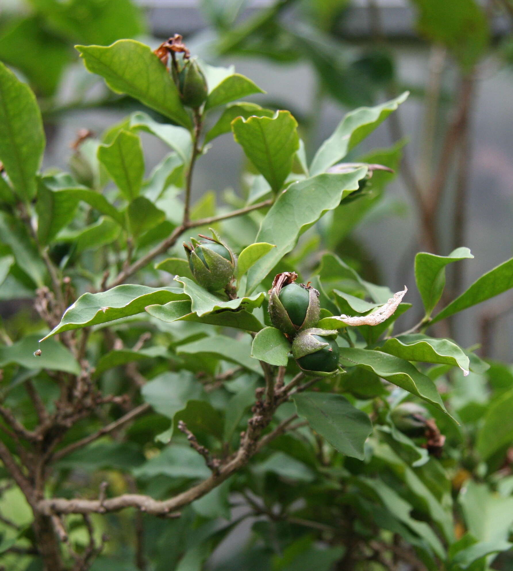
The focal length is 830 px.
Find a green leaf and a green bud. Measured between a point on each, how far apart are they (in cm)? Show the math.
Green leaf: pixel (113, 305), depth ≈ 33.2 cm
Green bud: pixel (292, 304), depth ≈ 34.2 cm
Offset across the image ≈ 7.2 cm
Depth offset = 34.2 − 33.2 = 1.0 cm
Straight-line distance = √(offset across the image² + depth offset²) = √(7.2² + 1.0²) = 7.3 cm
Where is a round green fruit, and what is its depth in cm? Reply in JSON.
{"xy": [295, 302], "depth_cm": 34.2}
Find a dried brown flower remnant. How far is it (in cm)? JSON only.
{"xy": [172, 48], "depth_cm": 39.8}
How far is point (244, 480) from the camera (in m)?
0.534
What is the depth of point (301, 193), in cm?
37.8
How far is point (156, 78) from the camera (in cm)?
40.3
